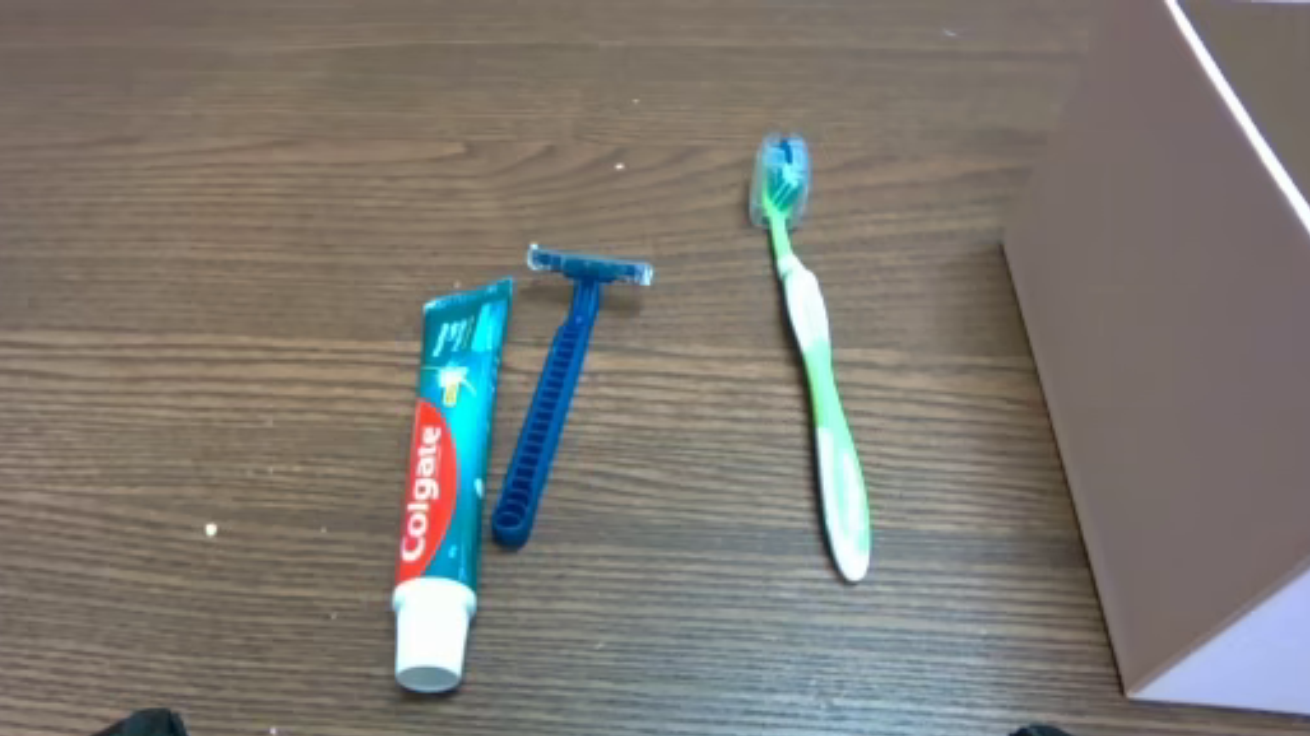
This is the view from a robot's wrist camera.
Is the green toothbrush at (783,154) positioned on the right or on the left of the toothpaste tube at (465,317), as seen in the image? right
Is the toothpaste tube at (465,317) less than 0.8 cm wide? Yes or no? no
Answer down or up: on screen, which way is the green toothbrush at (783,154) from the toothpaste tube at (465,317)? up
